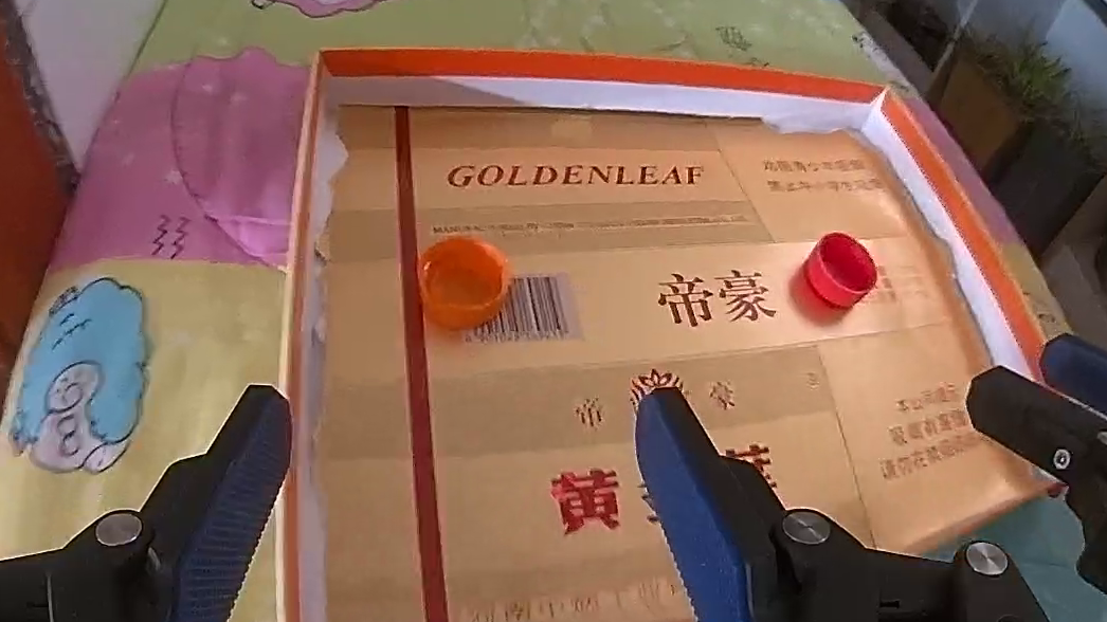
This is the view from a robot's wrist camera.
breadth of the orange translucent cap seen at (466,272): 0.03 m.
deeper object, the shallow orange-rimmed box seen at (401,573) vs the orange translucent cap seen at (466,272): The orange translucent cap.
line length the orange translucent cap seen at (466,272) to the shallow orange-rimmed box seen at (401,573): 0.10 m.
